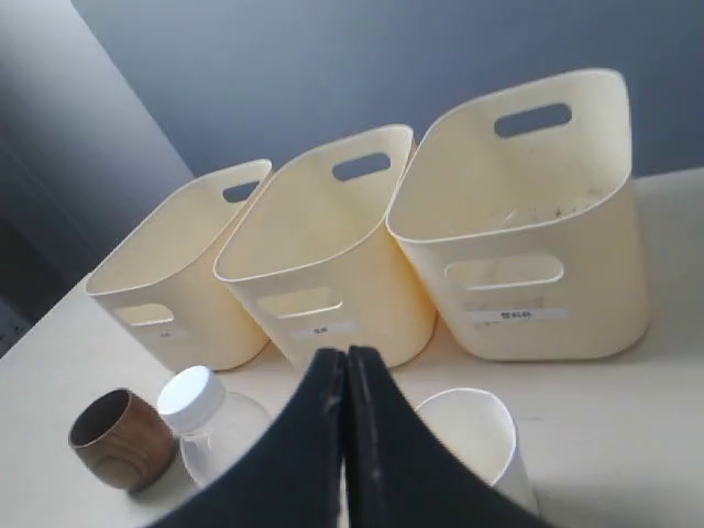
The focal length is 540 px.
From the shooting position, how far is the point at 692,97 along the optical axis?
772 mm

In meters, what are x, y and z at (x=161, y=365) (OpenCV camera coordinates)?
(-0.237, 0.157, 0.683)

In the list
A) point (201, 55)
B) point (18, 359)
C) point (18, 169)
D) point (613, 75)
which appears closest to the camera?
point (613, 75)

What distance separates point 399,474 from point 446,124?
1.684 feet

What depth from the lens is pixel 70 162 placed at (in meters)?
1.534

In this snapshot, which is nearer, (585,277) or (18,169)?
(585,277)

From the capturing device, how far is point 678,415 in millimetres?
354

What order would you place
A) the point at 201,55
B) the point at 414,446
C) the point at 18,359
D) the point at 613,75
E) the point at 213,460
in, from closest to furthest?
the point at 414,446, the point at 213,460, the point at 613,75, the point at 18,359, the point at 201,55

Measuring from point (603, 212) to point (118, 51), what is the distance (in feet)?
3.641

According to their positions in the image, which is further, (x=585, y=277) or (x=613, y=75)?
(x=613, y=75)

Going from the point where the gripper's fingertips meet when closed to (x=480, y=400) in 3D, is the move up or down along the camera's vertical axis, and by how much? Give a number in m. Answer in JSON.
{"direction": "down", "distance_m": 0.067}

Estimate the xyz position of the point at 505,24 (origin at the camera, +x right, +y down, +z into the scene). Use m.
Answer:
(0.230, -0.319, 0.808)

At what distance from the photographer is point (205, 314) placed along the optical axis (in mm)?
552

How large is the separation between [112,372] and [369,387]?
28.36 inches

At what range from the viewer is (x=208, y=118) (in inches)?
46.43

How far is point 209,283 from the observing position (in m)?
0.543

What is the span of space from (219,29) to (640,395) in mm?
919

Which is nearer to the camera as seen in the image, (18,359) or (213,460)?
(213,460)

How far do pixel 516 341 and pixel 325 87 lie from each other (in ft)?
2.322

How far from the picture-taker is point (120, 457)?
481 mm

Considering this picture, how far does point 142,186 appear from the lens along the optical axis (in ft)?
4.812

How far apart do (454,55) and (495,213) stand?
0.372 meters

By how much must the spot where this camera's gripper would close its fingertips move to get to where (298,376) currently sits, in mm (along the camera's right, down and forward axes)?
(-52, 106, 429)

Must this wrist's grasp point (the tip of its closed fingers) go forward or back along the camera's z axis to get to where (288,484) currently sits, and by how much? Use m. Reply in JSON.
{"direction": "back", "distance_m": 0.052}

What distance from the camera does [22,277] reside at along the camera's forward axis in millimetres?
1889

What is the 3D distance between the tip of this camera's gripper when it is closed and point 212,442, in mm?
257

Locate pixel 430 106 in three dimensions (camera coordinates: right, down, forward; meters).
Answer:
(0.140, -0.233, 0.942)
